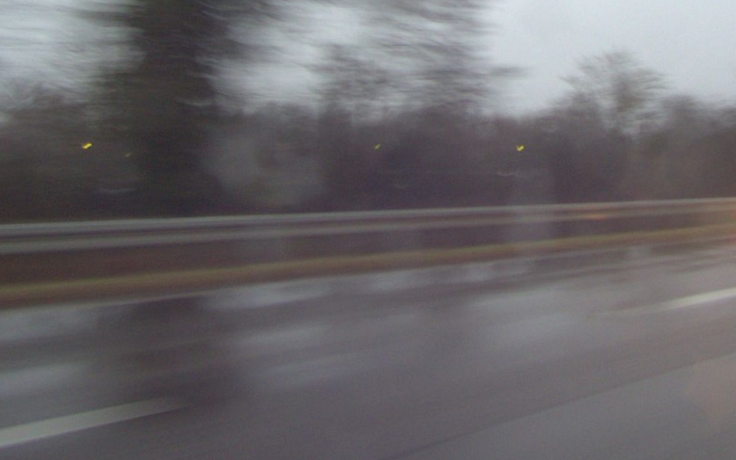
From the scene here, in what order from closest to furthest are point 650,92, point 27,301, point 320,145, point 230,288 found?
point 27,301, point 230,288, point 320,145, point 650,92

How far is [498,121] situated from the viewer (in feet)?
126

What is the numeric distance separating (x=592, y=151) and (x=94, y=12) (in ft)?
83.3

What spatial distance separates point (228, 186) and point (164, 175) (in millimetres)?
14317

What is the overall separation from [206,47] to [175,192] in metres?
4.01

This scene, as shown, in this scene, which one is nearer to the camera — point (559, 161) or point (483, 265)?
point (483, 265)

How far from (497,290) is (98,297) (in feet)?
22.9

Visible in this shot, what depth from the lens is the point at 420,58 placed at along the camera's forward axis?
2493 centimetres

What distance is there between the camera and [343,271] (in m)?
10.9

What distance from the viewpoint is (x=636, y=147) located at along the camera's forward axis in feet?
122

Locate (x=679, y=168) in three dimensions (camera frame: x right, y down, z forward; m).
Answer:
(15.71, -2.96, 37.53)

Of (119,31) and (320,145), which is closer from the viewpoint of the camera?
(119,31)

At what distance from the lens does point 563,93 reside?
39725mm

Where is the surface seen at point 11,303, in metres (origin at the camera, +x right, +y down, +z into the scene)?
(-3.76, 0.72, 8.65)

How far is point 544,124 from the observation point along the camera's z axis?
39125 mm

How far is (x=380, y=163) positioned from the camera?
3629 centimetres

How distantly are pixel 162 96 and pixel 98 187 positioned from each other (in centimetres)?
1726

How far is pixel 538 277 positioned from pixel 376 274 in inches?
87.0

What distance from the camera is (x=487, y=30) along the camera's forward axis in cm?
2184

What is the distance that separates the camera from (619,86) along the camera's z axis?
4360 centimetres

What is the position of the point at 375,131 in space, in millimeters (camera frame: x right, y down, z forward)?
(429, -4485, 36358)

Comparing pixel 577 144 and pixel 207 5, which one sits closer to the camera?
pixel 207 5

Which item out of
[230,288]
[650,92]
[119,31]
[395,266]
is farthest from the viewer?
[650,92]
